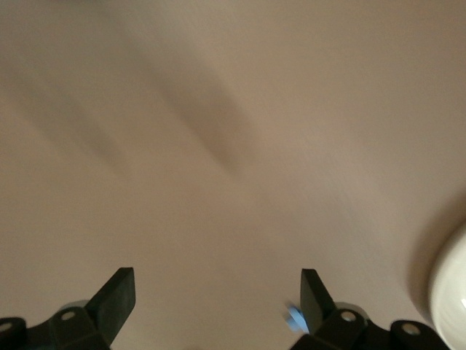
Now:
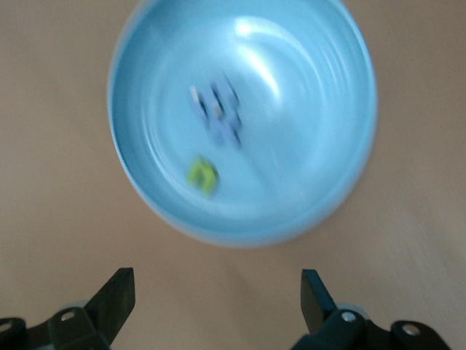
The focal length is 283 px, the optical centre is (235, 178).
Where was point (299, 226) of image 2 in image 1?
out of view
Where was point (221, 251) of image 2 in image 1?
[49, 10]
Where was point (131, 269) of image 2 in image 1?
on the gripper
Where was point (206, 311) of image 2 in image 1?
[50, 104]
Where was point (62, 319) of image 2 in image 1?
on the gripper
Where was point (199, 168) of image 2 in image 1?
out of view
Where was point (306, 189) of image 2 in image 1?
out of view
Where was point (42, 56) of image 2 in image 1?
out of view
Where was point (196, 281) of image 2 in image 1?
[28, 62]
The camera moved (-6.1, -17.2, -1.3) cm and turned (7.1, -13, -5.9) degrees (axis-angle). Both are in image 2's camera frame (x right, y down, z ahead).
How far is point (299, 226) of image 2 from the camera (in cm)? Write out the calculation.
Same point in image 1: out of view, so can't triangulate
Estimated depth: about 21.0 cm
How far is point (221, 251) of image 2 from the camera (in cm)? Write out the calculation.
Same point in image 1: (49, 10)
Lens distortion: small
Corrected for the turn = (49, 10) rotated by (-7.1, 13, 5.9) degrees = (151, 56)
Disparity in y = 56 - 251 = -195 px
Pixels from centre = 56 - 178 = -122 px
Depth = (focal length * move down - pixels from centre * move ahead) / disparity = (283 * (-17.2) - (-122) * (-1.3)) / (-195) = (-4867.6 - 158.6) / (-195) = -5026.2 / (-195) = 25.8 cm
